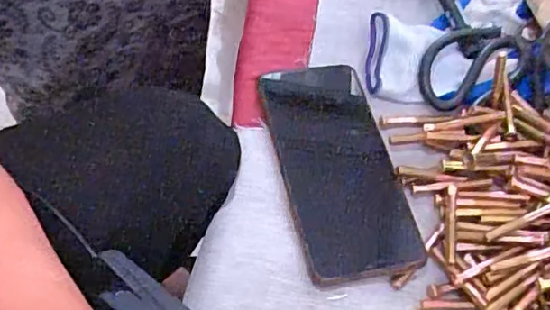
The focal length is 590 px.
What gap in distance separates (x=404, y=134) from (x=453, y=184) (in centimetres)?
5.1

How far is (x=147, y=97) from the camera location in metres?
0.642

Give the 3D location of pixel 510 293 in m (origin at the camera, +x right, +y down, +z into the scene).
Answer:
(0.146, 0.086, 0.362)

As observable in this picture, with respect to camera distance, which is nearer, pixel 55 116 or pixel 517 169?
pixel 517 169

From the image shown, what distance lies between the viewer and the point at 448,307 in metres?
0.374

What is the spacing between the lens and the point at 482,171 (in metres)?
0.409

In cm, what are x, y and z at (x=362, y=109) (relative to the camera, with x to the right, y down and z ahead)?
(6.5, -3.4, 43.5)

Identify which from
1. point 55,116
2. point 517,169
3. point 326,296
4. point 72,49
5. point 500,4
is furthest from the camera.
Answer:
point 55,116

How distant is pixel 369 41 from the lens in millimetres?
470

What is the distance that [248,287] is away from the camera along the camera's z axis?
0.360 meters

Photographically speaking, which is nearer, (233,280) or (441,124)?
(233,280)

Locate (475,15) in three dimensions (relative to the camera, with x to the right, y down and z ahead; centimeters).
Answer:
(16.9, -11.7, 49.3)

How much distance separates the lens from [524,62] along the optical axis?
0.465 metres

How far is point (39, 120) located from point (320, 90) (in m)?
0.360

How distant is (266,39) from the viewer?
468 millimetres

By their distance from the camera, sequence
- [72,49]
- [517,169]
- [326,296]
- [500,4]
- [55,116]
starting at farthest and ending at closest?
[55,116] > [72,49] > [500,4] > [517,169] > [326,296]

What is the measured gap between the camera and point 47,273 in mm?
290

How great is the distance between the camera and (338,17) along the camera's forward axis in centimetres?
48.0

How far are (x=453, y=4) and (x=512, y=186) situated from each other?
169mm

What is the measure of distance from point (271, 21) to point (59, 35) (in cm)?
21.9

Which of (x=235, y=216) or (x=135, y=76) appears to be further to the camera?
(x=135, y=76)

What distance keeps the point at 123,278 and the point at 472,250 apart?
0.224 meters

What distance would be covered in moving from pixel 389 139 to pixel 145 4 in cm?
29.2
